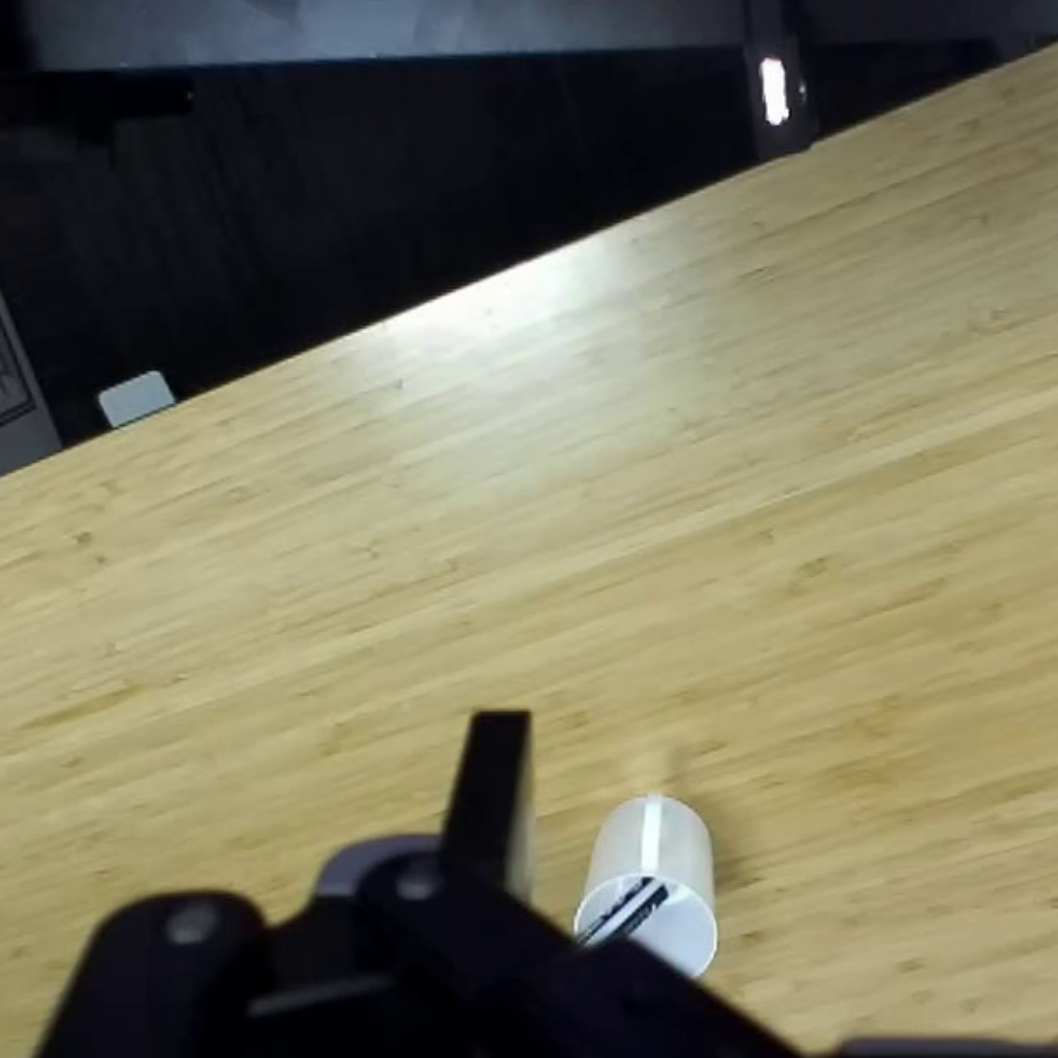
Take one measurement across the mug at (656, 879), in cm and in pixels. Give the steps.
Actual span ≈ 6.7 cm
Opposite edges: (590, 857), (714, 898)
Span in the image = √((714 − 590)² + (898 − 857)²) = 131 px
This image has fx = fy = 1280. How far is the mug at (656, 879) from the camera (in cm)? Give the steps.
Depth = focal length × actual span / span in the image = 1280 × 6.7 / 131 = 65.5 cm
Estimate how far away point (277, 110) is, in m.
1.348
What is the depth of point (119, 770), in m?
0.727
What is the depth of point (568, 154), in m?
1.351
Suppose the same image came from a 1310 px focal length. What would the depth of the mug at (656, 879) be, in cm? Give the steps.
Depth = focal length × actual span / span in the image = 1310 × 6.7 / 131 = 67.0 cm
